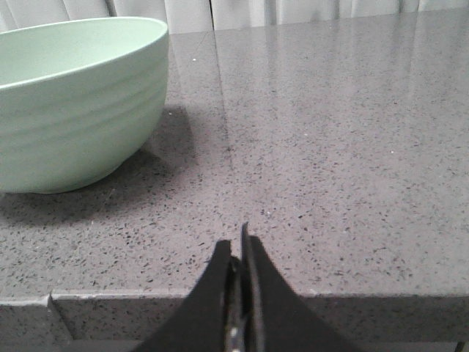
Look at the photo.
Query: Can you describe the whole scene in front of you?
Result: I see a speckled grey countertop with a pale green bowl on the left, partly cut off by the edge of the view. The rest of the counter is empty, and dark gripper fingers show at the bottom centre.
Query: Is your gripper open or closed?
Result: My gripper looks closed, with its dark fingers together at the bottom of the view.
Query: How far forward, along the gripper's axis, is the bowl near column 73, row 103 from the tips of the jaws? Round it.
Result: 10 centimeters
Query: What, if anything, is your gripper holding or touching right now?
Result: My gripper does not appear to be holding anything.
